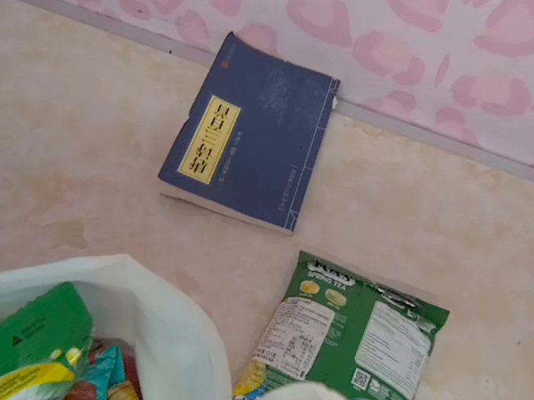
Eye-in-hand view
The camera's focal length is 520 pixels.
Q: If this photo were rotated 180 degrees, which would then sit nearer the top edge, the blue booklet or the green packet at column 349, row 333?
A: the green packet
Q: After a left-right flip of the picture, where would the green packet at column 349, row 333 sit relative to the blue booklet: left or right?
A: left
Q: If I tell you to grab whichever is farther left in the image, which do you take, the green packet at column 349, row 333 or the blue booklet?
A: the blue booklet
